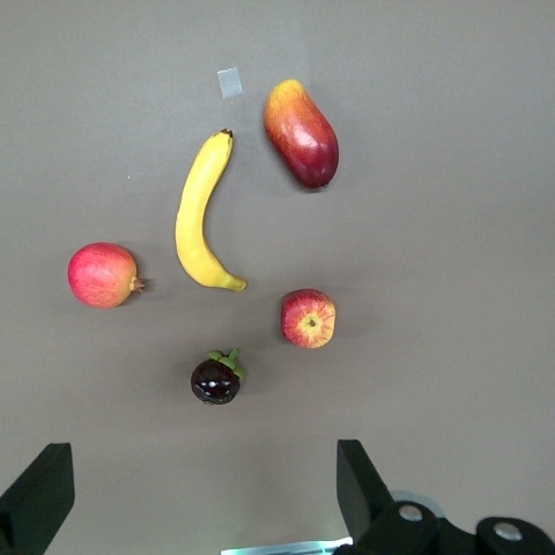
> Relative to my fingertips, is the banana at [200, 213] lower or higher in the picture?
Higher.
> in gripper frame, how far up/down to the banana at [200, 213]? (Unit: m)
Up by 0.110 m.
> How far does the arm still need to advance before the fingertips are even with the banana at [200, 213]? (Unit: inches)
14.2 in.
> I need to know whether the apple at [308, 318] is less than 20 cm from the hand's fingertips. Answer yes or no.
No.
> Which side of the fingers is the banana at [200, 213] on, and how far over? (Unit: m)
Left by 0.031 m.
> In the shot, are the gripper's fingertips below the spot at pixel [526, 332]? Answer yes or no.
Yes.
